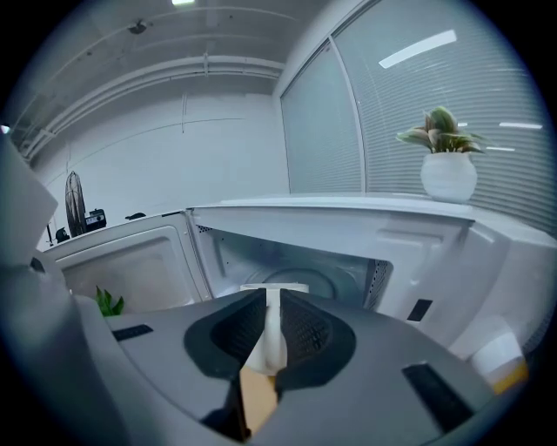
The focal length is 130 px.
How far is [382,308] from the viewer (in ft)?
0.235

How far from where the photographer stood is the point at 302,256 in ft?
1.320

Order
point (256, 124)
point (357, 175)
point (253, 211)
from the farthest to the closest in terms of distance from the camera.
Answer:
1. point (256, 124)
2. point (357, 175)
3. point (253, 211)

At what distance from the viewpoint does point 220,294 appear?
27.5cm

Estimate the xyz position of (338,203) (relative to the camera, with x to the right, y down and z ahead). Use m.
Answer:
(0.039, -0.013, 0.079)

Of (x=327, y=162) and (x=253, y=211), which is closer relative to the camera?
(x=253, y=211)

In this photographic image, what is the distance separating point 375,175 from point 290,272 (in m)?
0.775

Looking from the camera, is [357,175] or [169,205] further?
[169,205]

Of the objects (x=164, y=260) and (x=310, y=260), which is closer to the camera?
(x=164, y=260)

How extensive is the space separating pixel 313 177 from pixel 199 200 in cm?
141.9

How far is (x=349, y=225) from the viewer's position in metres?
0.076

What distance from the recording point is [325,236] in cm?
8.7

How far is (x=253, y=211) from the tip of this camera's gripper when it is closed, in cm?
6.8

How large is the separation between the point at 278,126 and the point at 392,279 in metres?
2.182

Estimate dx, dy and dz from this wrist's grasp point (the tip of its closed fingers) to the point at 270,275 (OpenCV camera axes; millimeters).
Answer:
(-12, 91, 240)

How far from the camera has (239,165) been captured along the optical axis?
65.21 inches

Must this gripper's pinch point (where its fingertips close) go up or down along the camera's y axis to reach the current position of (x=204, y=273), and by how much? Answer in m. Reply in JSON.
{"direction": "down", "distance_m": 0.057}

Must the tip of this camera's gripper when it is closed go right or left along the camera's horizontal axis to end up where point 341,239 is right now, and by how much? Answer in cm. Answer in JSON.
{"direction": "right", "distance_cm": 4.9}

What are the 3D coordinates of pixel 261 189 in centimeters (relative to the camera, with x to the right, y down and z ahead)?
(-21.7, -47.0, 179.0)

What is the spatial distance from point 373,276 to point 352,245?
0.357ft

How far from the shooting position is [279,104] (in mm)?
1542

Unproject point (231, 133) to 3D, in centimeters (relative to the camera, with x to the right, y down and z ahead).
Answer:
(-63.2, -123.1, 155.3)

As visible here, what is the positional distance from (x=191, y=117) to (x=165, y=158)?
2.232ft

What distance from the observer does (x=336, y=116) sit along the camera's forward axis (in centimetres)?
80.9

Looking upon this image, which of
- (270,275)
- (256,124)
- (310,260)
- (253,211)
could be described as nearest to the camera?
(253,211)

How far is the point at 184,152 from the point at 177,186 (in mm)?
471

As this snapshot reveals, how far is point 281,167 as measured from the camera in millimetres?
1805
